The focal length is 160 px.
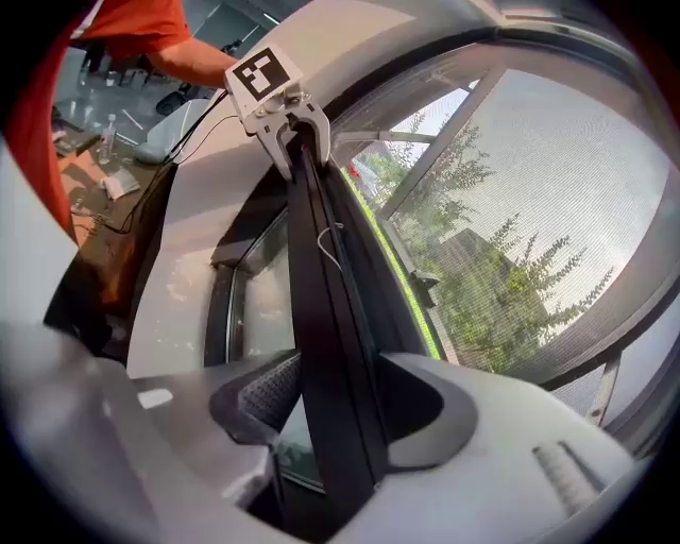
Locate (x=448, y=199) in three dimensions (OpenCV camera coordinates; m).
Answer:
(0.319, -0.215, 0.392)

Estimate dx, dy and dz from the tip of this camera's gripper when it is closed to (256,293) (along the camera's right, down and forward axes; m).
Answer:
(-0.390, 0.047, 0.618)

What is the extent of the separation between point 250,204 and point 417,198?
56.9 cm

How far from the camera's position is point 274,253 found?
2.162 ft

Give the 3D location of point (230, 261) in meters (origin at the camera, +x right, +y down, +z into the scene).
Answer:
(-0.498, -0.051, 0.655)

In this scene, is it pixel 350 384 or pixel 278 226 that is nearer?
pixel 350 384

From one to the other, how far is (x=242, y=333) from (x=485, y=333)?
34.78 inches

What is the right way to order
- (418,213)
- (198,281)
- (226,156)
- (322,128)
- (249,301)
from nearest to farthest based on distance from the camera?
(322,128), (226,156), (418,213), (198,281), (249,301)

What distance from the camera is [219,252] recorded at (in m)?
0.59

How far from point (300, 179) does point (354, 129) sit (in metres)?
0.31

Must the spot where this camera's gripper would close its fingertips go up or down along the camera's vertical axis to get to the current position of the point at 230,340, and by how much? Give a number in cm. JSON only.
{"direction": "down", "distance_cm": 24.1}

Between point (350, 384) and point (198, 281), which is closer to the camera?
point (350, 384)

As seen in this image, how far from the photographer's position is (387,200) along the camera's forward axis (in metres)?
0.58

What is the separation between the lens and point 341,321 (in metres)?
0.10

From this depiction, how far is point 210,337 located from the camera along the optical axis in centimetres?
53.3

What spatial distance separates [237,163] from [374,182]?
444 mm

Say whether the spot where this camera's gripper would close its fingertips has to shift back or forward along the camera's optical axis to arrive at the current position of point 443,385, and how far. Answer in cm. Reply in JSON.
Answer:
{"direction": "back", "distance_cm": 6.1}

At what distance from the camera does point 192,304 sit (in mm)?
531

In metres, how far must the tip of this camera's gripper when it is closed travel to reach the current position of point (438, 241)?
0.46

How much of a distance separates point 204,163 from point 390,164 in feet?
1.87

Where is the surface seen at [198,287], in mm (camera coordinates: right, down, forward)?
(-614, 63, 571)

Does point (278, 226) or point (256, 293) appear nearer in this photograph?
point (278, 226)

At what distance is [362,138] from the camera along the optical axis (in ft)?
1.23

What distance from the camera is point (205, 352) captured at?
0.51m

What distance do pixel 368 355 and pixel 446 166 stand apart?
57.7cm

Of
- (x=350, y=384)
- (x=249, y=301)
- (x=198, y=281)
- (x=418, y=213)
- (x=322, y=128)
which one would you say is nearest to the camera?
(x=350, y=384)

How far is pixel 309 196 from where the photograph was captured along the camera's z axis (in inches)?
6.35
